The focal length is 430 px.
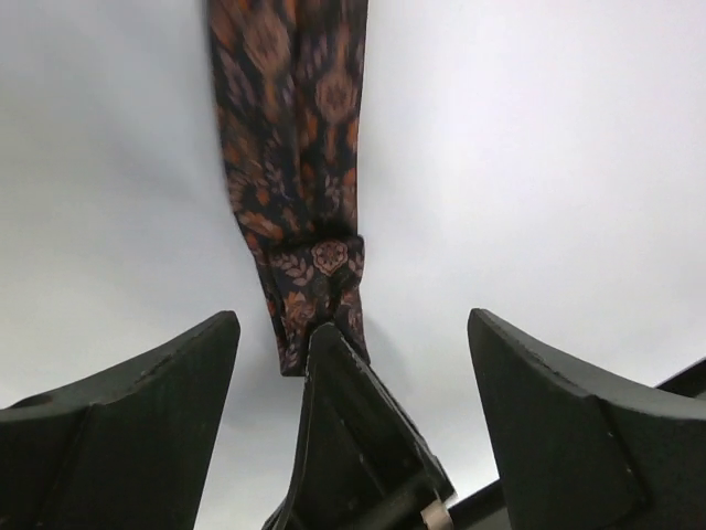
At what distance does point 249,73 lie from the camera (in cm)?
16.5

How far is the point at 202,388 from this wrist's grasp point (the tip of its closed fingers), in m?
0.056

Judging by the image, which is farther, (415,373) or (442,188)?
(415,373)

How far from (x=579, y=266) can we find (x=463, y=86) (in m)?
0.127

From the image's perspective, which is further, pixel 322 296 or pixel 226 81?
pixel 322 296

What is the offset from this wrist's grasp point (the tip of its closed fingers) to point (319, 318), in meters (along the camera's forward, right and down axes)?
(0.064, -0.017, 0.010)

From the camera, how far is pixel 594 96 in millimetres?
197

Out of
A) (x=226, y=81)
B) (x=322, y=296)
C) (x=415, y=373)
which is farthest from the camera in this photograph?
(x=415, y=373)

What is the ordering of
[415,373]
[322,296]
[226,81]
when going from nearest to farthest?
[226,81] → [322,296] → [415,373]

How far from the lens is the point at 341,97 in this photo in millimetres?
176

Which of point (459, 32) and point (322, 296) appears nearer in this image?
point (459, 32)

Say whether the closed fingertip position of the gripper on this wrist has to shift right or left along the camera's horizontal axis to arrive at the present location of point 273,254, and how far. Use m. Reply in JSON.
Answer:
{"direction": "left", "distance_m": 0.038}

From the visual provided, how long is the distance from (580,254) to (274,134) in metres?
0.179

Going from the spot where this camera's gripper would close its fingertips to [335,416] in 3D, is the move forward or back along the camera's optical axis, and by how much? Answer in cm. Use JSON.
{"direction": "forward", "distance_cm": 2.8}

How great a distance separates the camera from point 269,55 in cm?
16.1

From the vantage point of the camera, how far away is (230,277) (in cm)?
21.4

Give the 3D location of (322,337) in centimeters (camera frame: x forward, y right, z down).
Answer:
(18.9, -1.5, 3.3)

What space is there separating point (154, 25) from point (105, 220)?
8.6 cm

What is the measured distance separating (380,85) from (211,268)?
0.383ft

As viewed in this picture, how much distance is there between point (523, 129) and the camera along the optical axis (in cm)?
20.1

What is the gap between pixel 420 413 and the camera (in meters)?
0.283

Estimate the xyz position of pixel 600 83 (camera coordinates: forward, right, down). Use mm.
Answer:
(195, 112, -82)

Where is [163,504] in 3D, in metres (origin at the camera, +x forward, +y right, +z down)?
(0.092, -0.042, 0.053)

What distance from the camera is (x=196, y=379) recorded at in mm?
110

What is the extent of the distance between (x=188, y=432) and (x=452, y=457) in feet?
0.843

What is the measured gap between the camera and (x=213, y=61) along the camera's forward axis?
0.543 feet

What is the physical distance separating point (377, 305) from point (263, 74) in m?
0.130
